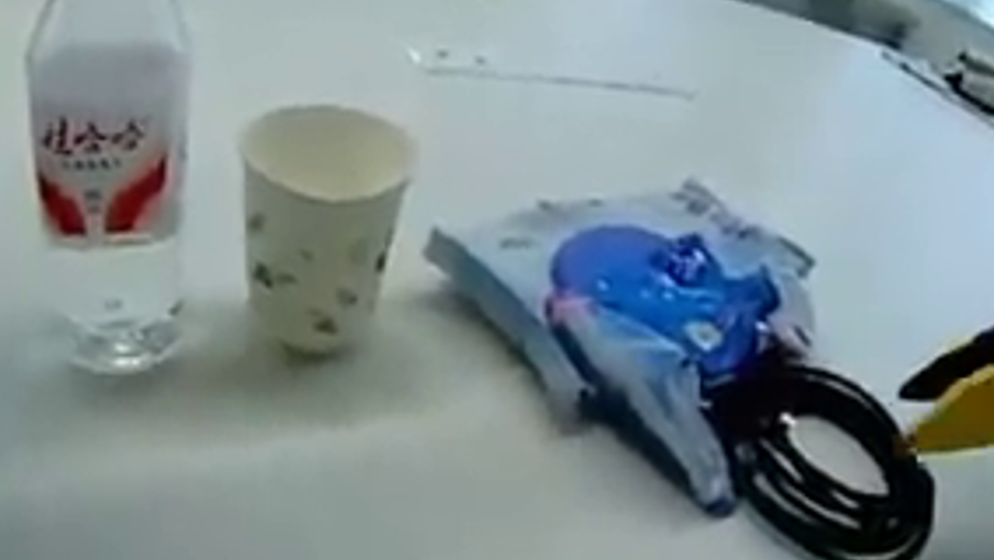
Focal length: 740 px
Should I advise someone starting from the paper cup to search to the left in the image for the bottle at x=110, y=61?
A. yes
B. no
A
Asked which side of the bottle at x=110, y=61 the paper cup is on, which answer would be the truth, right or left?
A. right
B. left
A
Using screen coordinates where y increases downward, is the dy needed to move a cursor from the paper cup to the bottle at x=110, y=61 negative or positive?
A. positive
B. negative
B
